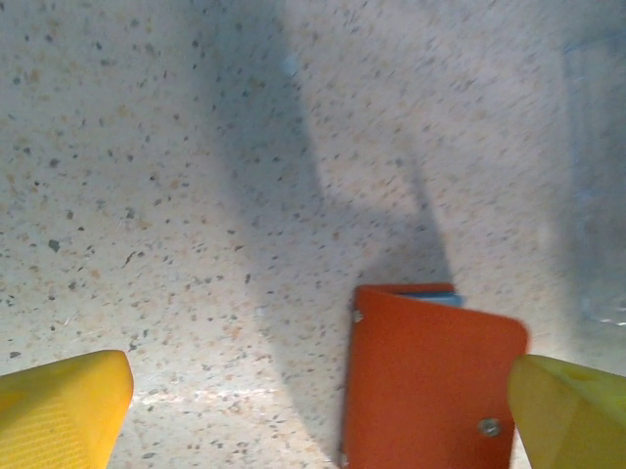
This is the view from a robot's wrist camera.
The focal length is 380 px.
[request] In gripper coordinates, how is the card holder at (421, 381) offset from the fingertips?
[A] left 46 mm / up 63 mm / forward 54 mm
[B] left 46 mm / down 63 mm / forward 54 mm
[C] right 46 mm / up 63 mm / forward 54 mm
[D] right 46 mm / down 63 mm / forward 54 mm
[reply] D
